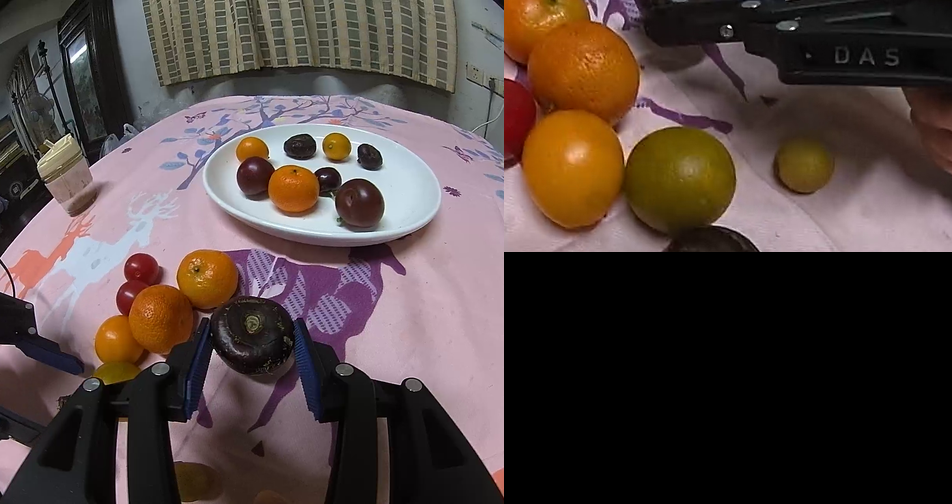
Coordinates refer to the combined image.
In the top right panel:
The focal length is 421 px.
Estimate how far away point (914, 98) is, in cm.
16.3
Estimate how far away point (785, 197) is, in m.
0.18
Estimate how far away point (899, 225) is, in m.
0.19
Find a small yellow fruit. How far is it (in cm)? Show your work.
Pixel: (804, 164)
Edges: (773, 158), (832, 175)
Size in the image = sqrt((832 - 773)**2 + (175 - 158)**2) = 61 px
Physical size ~ 2.7 cm
Distance = focal length * physical size / size in the image = 421 * 2.7 / 61 = 18.6 cm
